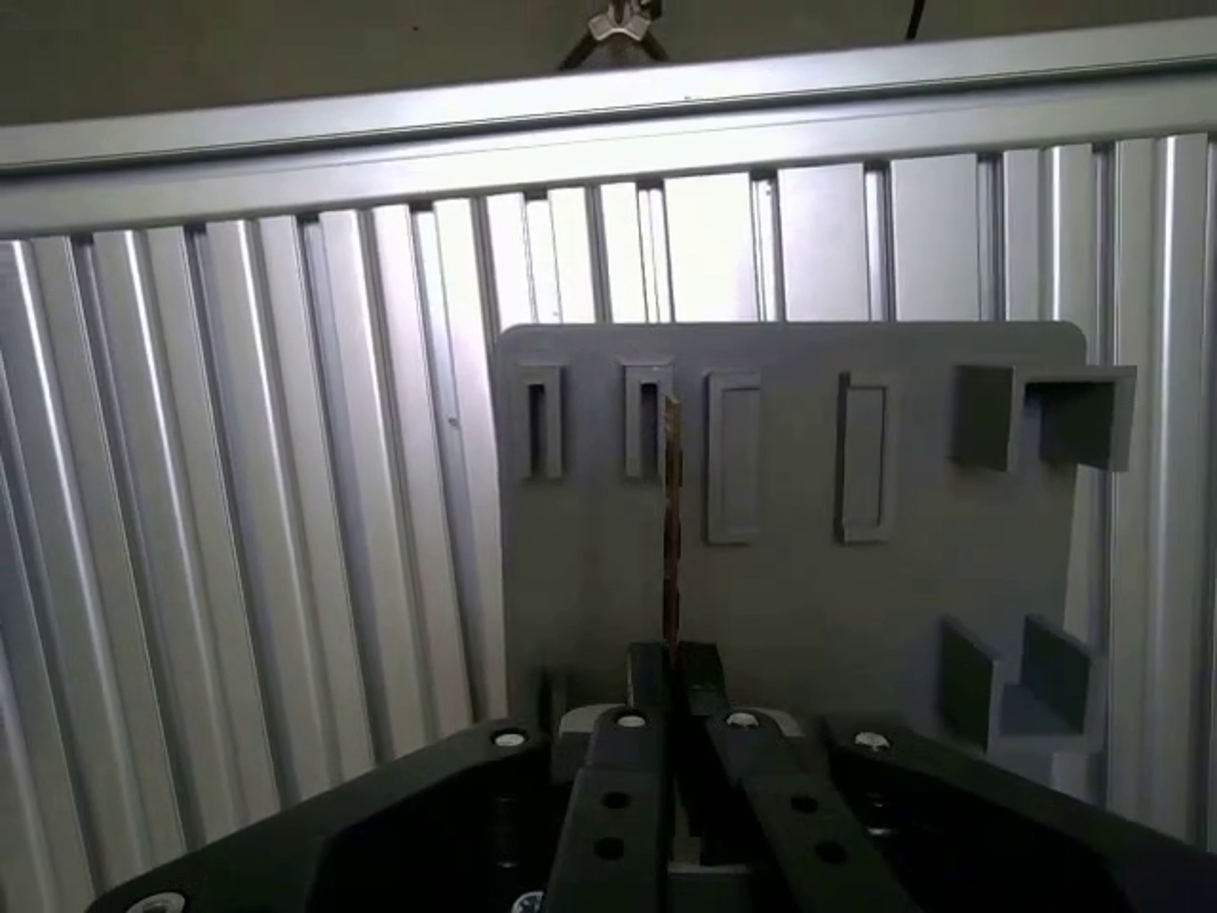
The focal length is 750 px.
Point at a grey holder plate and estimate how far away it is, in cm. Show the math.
Location: (877, 503)
Endpoints: (502, 537), (1067, 537)
Size in the image = 1067 - 502 = 565 px
Actual size ≈ 20.4 cm
Distance from the camera = focal length · actual size / size in the image = 750 · 20.4 / 565 = 27.1 cm
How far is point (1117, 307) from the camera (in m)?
0.264
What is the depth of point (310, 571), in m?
0.277
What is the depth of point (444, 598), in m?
0.279
